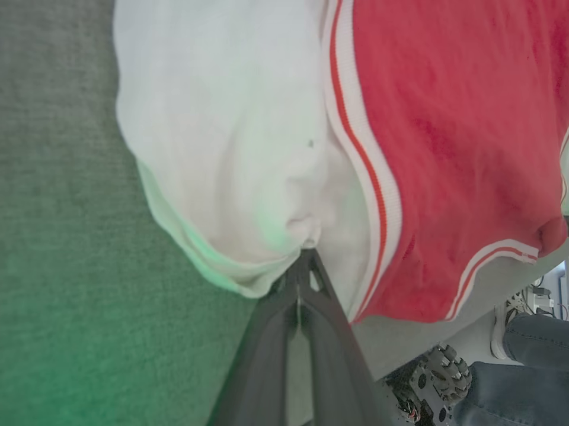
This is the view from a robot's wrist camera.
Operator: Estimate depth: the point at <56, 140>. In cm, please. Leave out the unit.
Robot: 7.2
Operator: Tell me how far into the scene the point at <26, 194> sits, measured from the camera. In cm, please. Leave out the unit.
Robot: 6.9
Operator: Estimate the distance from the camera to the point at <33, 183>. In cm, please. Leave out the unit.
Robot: 7.0
